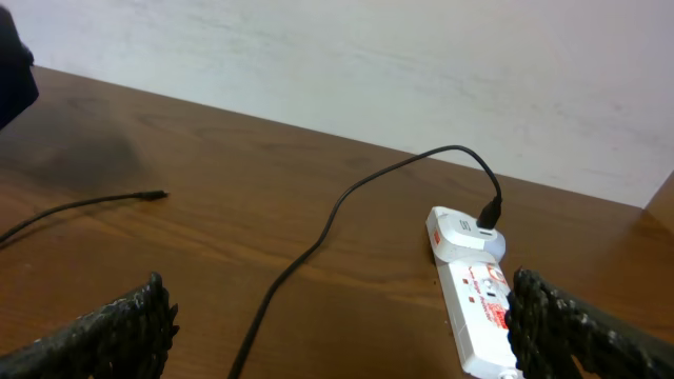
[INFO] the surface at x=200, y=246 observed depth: 33.1 cm
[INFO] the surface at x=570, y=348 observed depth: 7.4 cm
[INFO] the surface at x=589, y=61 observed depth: 52.7 cm
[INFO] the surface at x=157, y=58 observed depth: 57.6 cm
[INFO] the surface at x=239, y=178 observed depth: 44.4 cm
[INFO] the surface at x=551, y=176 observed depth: 62.4 cm
